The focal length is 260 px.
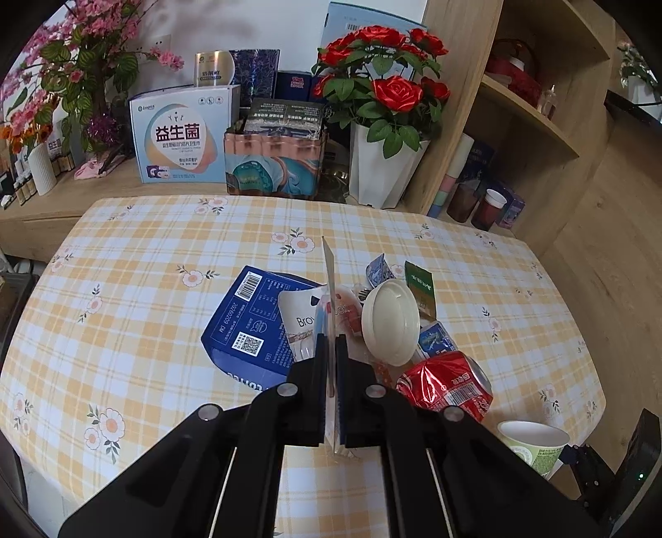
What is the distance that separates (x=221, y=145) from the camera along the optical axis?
1.570ft

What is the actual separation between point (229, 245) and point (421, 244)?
0.35 m

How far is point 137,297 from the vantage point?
0.28 m

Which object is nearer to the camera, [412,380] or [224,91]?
[412,380]

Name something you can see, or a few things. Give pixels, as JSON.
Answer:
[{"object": "paper card", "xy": [329, 273]}]

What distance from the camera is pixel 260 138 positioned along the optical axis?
1.365 feet

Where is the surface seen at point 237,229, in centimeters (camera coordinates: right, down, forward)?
(-15.4, -7.6, 40.3)

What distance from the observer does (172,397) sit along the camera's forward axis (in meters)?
0.21

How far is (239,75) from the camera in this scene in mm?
449

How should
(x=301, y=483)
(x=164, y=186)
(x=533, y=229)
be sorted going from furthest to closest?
(x=533, y=229)
(x=164, y=186)
(x=301, y=483)

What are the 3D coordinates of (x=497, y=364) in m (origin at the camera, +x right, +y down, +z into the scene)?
(0.256, 0.136, 0.309)

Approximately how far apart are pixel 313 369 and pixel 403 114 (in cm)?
45.8

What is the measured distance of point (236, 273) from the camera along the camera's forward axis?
0.34 meters

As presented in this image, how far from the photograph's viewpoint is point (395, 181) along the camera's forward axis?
0.51 metres

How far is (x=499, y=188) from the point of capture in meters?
0.67

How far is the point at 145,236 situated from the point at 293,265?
272 mm

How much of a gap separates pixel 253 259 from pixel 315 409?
12.48 inches

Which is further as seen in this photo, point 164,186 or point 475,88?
point 164,186
